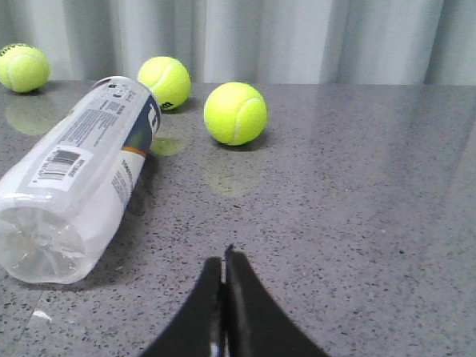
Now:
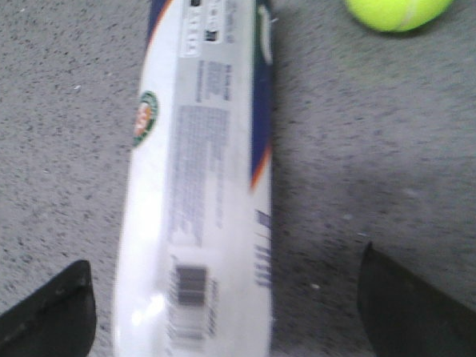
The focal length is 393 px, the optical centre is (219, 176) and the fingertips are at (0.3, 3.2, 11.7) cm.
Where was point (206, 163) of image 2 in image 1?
[95, 125]
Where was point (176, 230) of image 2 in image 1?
[64, 140]
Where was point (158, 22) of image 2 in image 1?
[86, 93]
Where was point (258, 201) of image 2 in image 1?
[126, 157]
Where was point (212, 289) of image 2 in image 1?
[79, 161]
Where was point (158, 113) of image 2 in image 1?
[72, 113]
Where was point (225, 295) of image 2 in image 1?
[88, 166]
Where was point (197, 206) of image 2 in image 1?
[82, 135]
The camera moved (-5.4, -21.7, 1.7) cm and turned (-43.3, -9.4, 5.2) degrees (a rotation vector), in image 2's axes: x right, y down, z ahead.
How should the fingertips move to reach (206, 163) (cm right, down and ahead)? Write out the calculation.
Match in image 1: (95, 125)
Lens distortion: small
With the camera's turn undone = (95, 125) rotated by (43.3, 9.4, -5.2) degrees = (97, -269)
Disparity in y = -269 - 163 = -432 px
Pixels from centre = -269 - 176 = -445 px
Depth = (focal length · move down - pixels from centre · move ahead) / disparity = (393 · (-21.7) - (-445) · 1.7) / (-432) = (-8528.1 - (-756.5)) / (-432) = -7771.6 / (-432) = 18.0 cm
Right of the camera = (x - centre x) · depth / focal length = (206 - 219) · 18.0 / 393 = -0.6 cm
Down from the camera = (y - centre y) · depth / focal length = (163 - 176) · 18.0 / 393 = -0.6 cm
Offset = (right, down, depth) - fingertips = (-0.6, -0.6, 18.0) - (0.3, 3.2, 11.7) = (-0.9, -3.8, 6.3) cm
Between the fingers? no
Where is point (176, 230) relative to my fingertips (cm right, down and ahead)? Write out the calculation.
Match in image 1: (64, 140)
Lens distortion: small
With the camera's turn undone = (64, 140) rotated by (43.3, 9.4, -5.2) degrees = (64, -228)
Disparity in y = -228 - 230 = -458 px
Pixels from centre = -228 - 176 = -404 px
Depth = (focal length · move down - pixels from centre · move ahead) / disparity = (393 · (-21.7) - (-404) · 1.7) / (-458) = (-8528.1 - (-686.8)) / (-458) = -7841.3 / (-458) = 17.1 cm
Right of the camera = (x - centre x) · depth / focal length = (176 - 219) · 17.1 / 393 = -1.9 cm
Down from the camera = (y - centre y) · depth / focal length = (230 - 176) · 17.1 / 393 = 2.3 cm
Offset = (right, down, depth) - fingertips = (-1.9, 2.3, 17.1) - (0.3, 3.2, 11.7) = (-2.2, -0.9, 5.4) cm
Between the fingers? no
